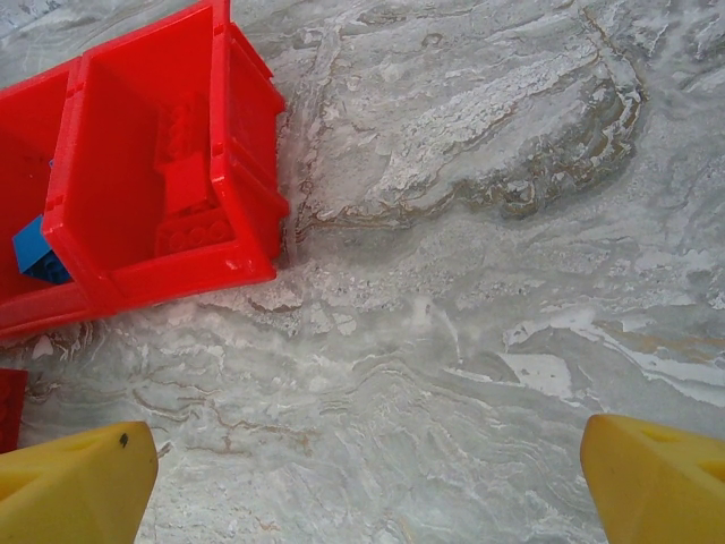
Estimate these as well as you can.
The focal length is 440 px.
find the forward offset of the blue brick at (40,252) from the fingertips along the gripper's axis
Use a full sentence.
Only counting the approach direction, the blue brick at (40,252) is forward of the fingertip plane by 9.2 inches.
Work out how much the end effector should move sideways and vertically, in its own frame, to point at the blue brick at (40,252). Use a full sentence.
Aligning the claw with the blue brick at (40,252) in the end effector's frame takes 9.5 inches left and 2.1 inches down.
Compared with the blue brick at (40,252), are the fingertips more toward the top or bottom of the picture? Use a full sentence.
The fingertips are closer to the bottom edge than the blue brick at (40,252).
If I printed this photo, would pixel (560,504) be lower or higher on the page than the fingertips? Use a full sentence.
In the photo, pixel (560,504) appears lower than the fingertips.
